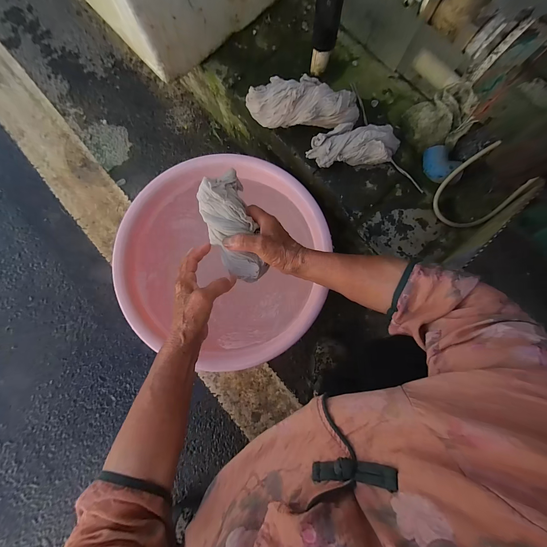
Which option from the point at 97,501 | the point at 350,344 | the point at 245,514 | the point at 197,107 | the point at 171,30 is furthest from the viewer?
the point at 197,107

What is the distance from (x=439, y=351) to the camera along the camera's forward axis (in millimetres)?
229

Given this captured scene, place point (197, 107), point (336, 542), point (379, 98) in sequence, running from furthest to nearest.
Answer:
point (197, 107)
point (379, 98)
point (336, 542)

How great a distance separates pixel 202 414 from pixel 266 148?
2.154 ft

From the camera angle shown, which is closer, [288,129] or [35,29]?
[288,129]

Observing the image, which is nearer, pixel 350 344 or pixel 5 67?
pixel 350 344

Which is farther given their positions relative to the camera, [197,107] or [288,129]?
[197,107]

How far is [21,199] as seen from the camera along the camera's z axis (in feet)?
2.28

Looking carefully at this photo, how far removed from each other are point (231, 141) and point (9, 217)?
65.9 cm

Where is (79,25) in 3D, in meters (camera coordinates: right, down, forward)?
(-0.597, -0.763, 0.758)

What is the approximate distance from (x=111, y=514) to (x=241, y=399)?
1.279ft

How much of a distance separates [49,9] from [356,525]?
138.5cm

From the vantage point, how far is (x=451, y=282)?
26.7 cm

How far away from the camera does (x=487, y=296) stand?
0.25 meters

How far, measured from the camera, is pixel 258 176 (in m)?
0.55

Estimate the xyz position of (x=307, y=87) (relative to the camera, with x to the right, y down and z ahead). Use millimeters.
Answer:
(56, -314, 415)

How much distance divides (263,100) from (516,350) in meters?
0.48

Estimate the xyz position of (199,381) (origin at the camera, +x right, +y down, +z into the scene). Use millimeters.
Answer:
(-188, 274, 622)

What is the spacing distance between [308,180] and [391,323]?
0.33 metres

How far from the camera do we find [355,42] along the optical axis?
1.663 ft

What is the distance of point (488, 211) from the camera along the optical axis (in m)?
0.44

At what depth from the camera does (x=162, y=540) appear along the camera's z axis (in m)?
0.25

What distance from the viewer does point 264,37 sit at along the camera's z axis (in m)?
0.51
